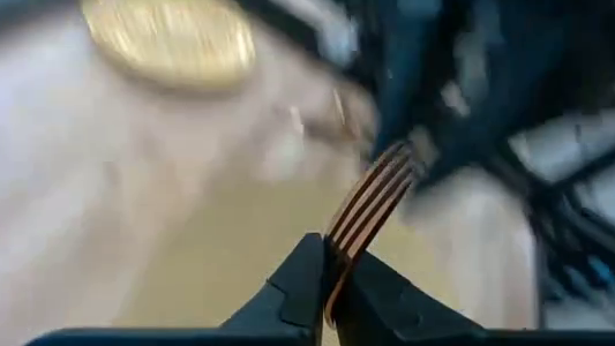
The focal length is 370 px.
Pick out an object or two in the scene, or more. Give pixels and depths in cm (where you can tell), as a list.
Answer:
- fork (370, 202)
- plate (167, 31): 46.6 cm

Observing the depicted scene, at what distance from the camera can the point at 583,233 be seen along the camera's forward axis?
2.190ft

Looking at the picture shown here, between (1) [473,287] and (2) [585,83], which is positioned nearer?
(2) [585,83]

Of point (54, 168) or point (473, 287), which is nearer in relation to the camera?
point (54, 168)

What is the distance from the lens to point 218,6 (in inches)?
21.17

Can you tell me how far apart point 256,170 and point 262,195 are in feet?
0.107

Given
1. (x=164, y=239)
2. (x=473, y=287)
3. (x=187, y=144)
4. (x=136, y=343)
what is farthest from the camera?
(x=473, y=287)

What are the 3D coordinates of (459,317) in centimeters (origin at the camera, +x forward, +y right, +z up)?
(6.1, 2.5, -2.4)

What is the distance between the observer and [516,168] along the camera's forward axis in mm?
679

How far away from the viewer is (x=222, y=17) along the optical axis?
526 mm

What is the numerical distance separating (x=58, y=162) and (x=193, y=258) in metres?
0.148

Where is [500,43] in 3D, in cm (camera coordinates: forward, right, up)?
(12.7, 6.3, 4.3)

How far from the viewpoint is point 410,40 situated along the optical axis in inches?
5.83

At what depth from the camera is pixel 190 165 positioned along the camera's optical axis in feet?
1.249

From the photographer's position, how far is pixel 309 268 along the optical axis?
81mm

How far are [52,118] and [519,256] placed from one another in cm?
62.4

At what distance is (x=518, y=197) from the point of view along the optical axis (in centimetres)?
64.9

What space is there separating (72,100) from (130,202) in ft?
0.413
